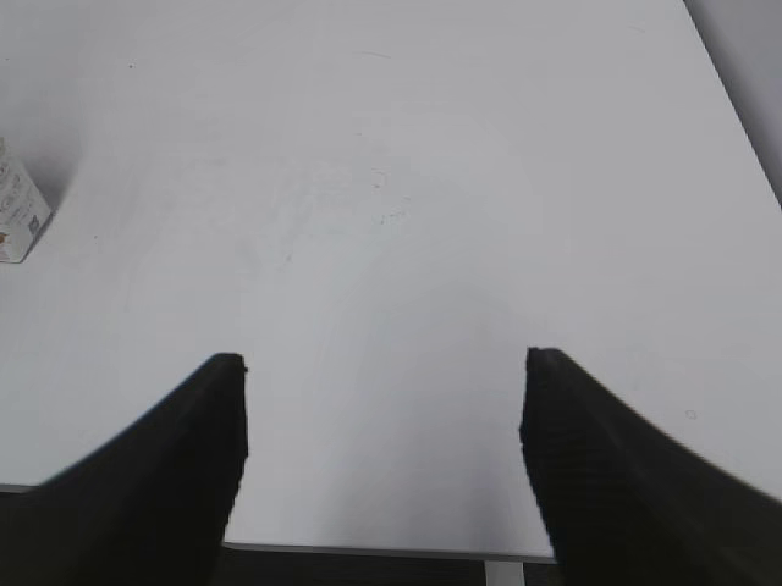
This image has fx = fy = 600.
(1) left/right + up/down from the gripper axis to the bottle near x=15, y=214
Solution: Left 241 millimeters, down 58 millimeters.
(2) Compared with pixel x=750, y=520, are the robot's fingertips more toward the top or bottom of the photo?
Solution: Top.
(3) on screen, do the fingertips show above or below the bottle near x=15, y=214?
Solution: Below.
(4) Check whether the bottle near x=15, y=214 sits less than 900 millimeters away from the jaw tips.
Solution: Yes.
